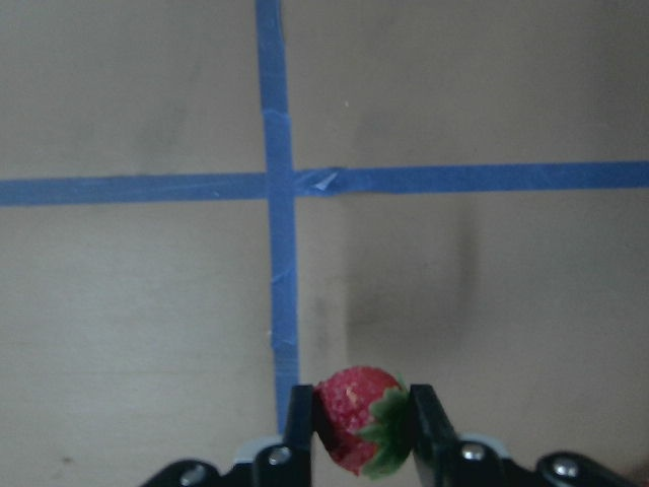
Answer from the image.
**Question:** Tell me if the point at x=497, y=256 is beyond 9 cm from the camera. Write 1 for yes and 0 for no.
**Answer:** 1

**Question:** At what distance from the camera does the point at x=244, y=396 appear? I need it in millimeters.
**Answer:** Roughly 190 mm

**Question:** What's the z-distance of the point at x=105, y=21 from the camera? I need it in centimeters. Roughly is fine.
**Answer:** Roughly 17 cm

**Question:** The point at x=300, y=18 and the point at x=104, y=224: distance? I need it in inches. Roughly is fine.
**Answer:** Roughly 4 in

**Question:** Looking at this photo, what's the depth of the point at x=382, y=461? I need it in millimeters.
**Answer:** Roughly 142 mm

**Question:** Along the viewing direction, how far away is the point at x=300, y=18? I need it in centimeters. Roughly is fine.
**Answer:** Roughly 17 cm

